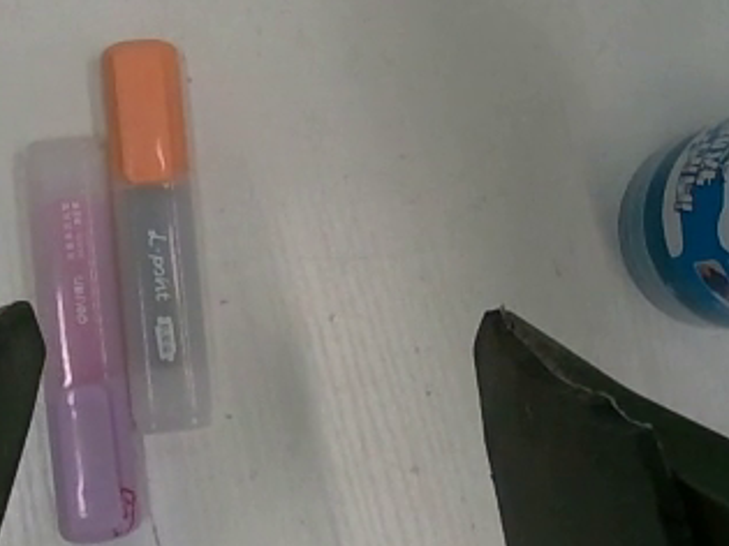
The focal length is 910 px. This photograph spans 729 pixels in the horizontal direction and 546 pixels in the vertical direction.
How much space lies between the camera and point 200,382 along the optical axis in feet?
0.869

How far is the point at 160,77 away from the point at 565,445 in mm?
194

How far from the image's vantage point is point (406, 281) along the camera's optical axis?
11.36 inches

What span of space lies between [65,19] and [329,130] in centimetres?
9.0

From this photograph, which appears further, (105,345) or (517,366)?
(105,345)

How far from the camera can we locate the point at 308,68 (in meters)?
0.288

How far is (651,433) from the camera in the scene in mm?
97

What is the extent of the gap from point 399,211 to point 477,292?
0.036 metres

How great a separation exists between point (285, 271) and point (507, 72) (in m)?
0.099

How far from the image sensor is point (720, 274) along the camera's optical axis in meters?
0.254

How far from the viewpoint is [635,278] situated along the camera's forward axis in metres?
0.299

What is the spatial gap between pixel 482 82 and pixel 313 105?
0.185 ft

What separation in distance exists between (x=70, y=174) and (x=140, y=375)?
2.47 inches

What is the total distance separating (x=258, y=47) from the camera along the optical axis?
28.6 centimetres

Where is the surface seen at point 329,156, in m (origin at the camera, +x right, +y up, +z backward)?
(-0.011, 0.037, -0.287)

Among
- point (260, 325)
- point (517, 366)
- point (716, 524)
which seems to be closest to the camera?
point (716, 524)

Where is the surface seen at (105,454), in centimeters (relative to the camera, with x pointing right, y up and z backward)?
(-7.3, -5.1, -25.3)

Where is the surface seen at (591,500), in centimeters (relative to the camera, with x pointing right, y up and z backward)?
(2.4, -2.4, -9.9)

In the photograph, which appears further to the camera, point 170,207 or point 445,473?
point 445,473

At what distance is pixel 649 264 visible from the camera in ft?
0.940

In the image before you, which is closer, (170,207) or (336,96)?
(170,207)

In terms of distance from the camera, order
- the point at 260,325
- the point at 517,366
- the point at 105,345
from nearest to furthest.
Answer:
the point at 517,366 → the point at 105,345 → the point at 260,325

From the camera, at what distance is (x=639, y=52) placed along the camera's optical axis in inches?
12.13
